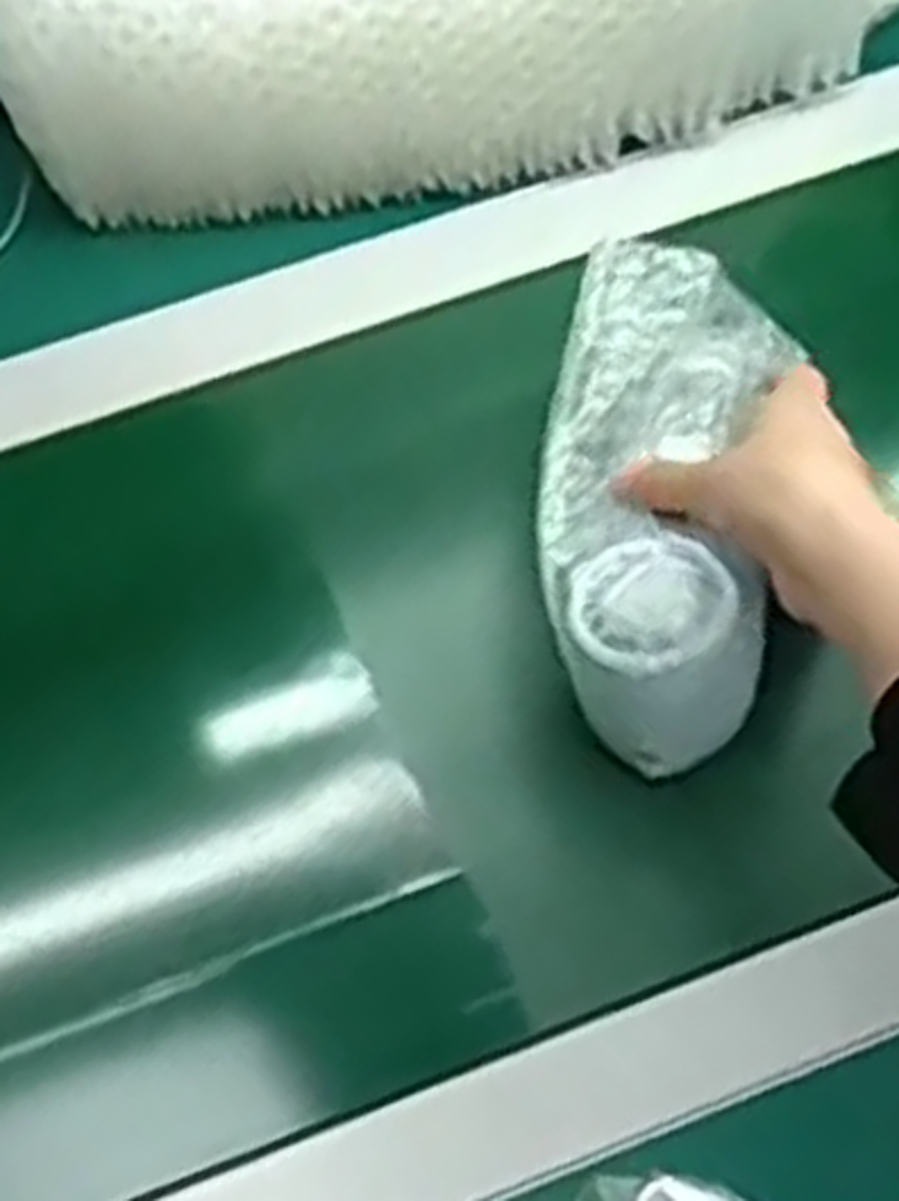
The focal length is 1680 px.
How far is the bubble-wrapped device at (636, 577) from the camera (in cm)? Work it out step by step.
Edge pixels: (694, 246), (622, 762)
Real size ≈ 19.1 cm
Apparent size = √((694 − 622)² + (762 − 246)²) = 521 px
Depth = focal length × real size / apparent size = 1680 × 19.1 / 521 = 61.6 cm
